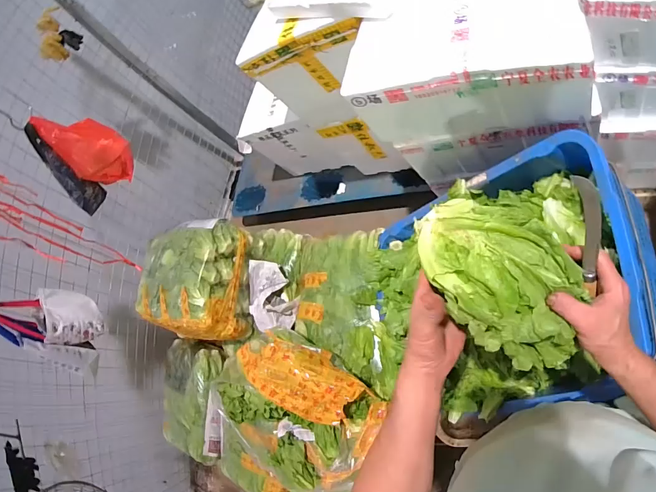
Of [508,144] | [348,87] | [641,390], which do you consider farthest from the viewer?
[508,144]

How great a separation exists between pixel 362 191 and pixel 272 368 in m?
0.93

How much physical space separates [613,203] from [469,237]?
325 millimetres

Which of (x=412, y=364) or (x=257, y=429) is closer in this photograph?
(x=412, y=364)

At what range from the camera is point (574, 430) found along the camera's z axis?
10.88 inches

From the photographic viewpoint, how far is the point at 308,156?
5.747 feet

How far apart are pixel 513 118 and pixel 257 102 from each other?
3.950 ft

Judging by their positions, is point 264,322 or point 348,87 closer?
point 348,87

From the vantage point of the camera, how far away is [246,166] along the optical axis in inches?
87.93

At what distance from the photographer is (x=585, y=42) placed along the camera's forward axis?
0.46 meters

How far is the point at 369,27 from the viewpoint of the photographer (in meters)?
0.72

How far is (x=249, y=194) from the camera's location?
86.29 inches

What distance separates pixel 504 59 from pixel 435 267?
39.9cm

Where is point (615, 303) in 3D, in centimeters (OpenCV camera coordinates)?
(27.1, 5.9, 29.3)

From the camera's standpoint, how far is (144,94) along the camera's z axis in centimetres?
163.6

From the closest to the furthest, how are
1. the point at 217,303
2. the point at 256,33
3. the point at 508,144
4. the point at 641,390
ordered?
the point at 641,390 → the point at 508,144 → the point at 256,33 → the point at 217,303

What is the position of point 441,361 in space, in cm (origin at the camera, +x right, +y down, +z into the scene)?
(12.1, 12.9, 40.1)

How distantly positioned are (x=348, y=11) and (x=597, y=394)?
0.92m

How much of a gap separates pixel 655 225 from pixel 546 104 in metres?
0.97

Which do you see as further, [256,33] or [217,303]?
[217,303]

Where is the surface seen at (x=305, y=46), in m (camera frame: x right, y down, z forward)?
(-0.093, -0.504, 0.910)

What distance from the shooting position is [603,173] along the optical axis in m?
0.50

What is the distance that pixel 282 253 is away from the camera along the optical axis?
1.45m
